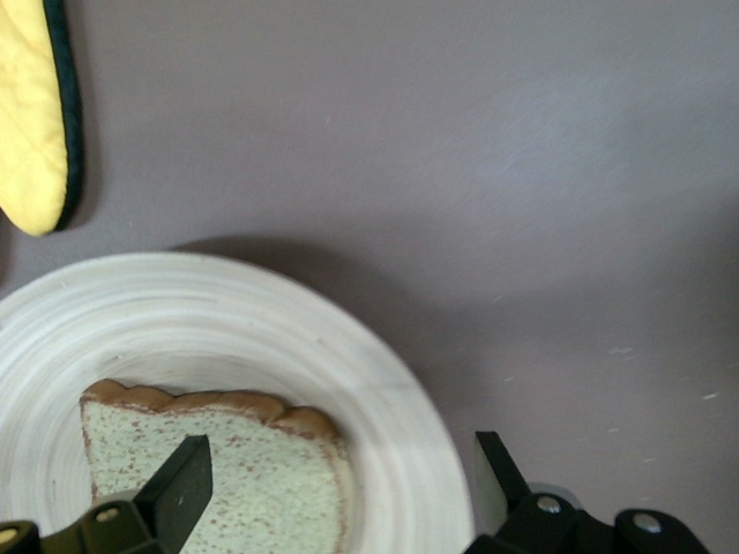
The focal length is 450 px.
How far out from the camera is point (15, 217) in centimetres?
25.2

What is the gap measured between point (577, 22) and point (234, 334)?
0.765ft

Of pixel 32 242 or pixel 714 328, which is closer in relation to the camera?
pixel 714 328

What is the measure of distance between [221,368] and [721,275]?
0.892 ft

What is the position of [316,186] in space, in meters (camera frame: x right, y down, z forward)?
(-0.030, -0.050, 0.242)

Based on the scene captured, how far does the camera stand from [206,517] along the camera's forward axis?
9.66 inches

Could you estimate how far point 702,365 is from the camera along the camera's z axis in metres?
0.24

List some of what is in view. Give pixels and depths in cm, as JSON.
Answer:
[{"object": "bread", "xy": [232, 463], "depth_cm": 23.7}]

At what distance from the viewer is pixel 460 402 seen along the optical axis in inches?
10.06

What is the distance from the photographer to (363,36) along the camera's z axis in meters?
0.23

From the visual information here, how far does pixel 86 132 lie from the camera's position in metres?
0.25

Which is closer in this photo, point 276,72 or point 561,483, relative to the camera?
point 276,72

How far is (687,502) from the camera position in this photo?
25.5cm

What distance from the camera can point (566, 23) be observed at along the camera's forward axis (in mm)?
221

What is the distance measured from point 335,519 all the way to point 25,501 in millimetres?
184

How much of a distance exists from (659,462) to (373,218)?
0.700 ft

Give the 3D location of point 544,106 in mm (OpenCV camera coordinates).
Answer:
(88, -88, 227)

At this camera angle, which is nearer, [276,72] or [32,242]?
[276,72]
